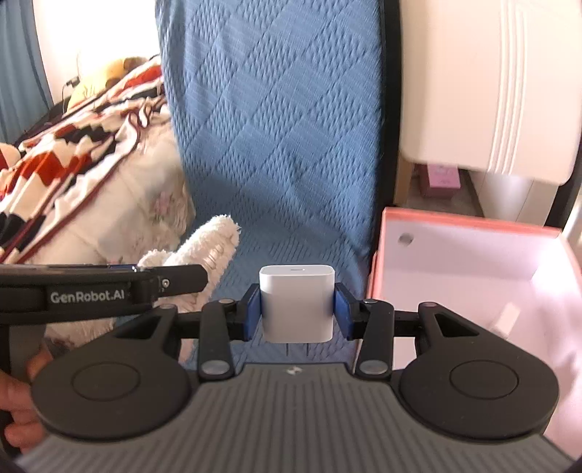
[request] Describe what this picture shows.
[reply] A black gripper has a white object with rounded corners between its fingers, above a blue quilted surface with an open pink box on the right and striped fabric on the left.
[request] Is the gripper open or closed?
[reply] Partly open, around an object
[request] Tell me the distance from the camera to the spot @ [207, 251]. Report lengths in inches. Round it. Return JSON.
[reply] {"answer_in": 7}
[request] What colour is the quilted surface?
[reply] The quilted surface is blue.
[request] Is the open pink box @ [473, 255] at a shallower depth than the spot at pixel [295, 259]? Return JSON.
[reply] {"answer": true}
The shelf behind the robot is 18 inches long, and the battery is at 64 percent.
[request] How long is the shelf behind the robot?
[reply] The shelf behind the robot is 18 inches long.
